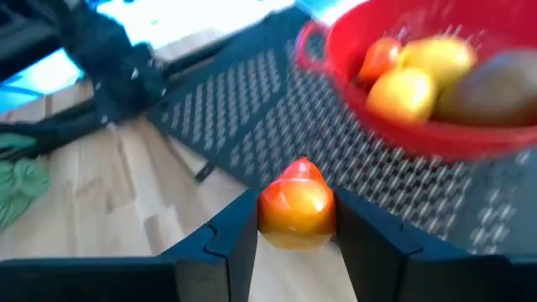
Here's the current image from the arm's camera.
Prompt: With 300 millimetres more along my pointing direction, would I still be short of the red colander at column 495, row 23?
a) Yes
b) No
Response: b

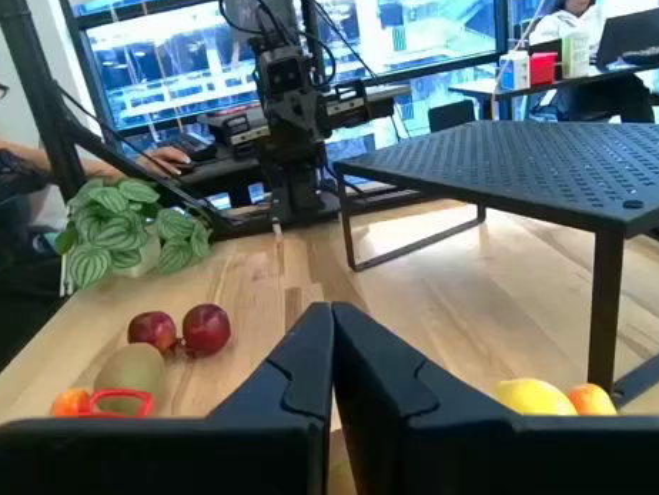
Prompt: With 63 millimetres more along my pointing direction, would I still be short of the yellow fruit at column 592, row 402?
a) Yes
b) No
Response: a

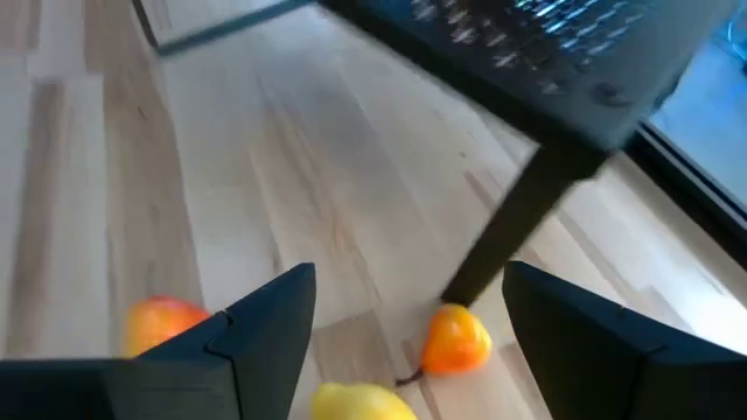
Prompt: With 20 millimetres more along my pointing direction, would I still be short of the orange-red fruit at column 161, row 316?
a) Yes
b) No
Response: a

